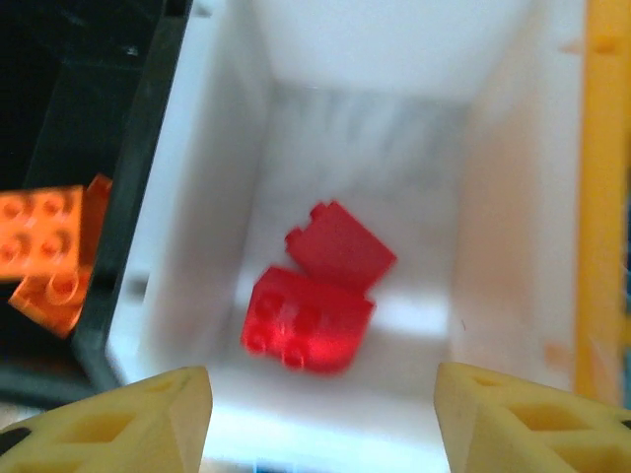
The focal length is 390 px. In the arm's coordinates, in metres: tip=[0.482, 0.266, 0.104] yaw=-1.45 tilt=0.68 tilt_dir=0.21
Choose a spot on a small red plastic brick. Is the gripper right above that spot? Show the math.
Small red plastic brick: at (306, 322)
Spot straight below the gripper: (332, 363)
Error right in the picture ≈ -0.009 m
Error up in the picture ≈ 0.015 m
Picture right, in the arm's axes = (cos(yaw), sin(yaw)) = (cos(-1.45), sin(-1.45)) = (0.121, -0.993)
Picture up, in the arm's axes = (-sin(yaw), cos(yaw)) = (0.993, 0.121)
Move = error right × picture right + error up × picture up = -0.009 × (0.121, -0.993) + 0.015 × (0.993, 0.121) = (0.014, 0.011) m
Target = tip + move = (0.482, 0.266) + (0.014, 0.011) = (0.496, 0.277) m
Distance to move = √(0.014² + 0.011²) = 0.018 m
Lined up (within 0.02 m)? 0.018 < 0.02, so yes
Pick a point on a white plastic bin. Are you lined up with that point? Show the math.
White plastic bin: at (417, 112)
Spot straight below the gripper: (332, 363)
Error right in the picture ≈ 0.044 m
Error up in the picture ≈ 0.117 m
Picture right, in the arm's axes = (cos(yaw), sin(yaw)) = (cos(-1.45), sin(-1.45)) = (0.121, -0.993)
Picture up, in the arm's axes = (-sin(yaw), cos(yaw)) = (0.993, 0.121)
Move = error right × picture right + error up × picture up = 0.044 × (0.121, -0.993) + 0.117 × (0.993, 0.121) = (0.122, -0.030) m
Target = tip + move = (0.482, 0.266) + (0.122, -0.030) = (0.604, 0.236) m
Distance to move = √(0.122² + (-0.030)²) = 0.126 m
Lined up (within 0.02 m)? 0.126 ≥ 0.02, so no
